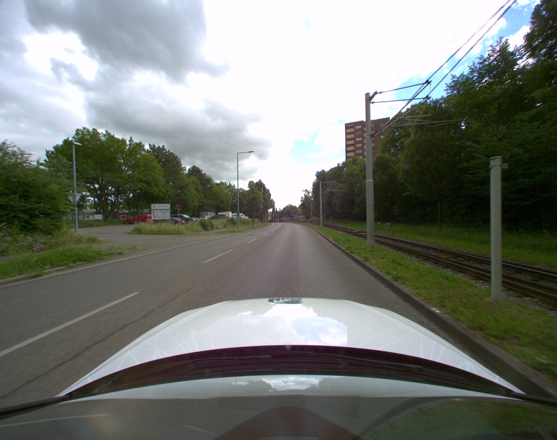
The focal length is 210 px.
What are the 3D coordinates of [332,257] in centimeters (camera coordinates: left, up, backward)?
(-196, -149, -808)

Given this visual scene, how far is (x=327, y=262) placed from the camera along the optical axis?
710 cm

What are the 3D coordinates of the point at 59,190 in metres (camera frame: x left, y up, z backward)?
(11.60, 1.46, -10.87)

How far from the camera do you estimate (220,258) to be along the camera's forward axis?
8.27m

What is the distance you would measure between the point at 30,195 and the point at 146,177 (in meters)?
28.6

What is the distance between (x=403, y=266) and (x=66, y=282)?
871 cm

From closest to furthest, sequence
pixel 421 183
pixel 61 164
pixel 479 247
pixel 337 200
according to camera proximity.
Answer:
1. pixel 479 247
2. pixel 421 183
3. pixel 61 164
4. pixel 337 200

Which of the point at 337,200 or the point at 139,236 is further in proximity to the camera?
the point at 337,200

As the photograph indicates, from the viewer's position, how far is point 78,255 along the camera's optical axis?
7336 millimetres

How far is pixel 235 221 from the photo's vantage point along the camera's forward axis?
38.7 metres

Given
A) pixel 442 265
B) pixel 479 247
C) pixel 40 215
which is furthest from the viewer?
pixel 40 215

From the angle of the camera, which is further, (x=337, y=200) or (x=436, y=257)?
(x=337, y=200)

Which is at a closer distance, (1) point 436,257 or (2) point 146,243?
(1) point 436,257

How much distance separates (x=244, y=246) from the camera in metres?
11.7

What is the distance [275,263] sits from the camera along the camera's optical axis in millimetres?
7226

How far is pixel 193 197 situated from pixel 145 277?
4990 cm

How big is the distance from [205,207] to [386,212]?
165ft

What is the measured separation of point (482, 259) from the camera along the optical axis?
733 cm

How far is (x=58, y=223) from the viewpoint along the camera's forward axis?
37.4ft

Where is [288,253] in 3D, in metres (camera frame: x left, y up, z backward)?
(-0.26, -1.51, -9.20)

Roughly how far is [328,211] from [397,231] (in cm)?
4610

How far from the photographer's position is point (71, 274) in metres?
6.14

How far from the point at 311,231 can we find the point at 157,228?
16.5 metres
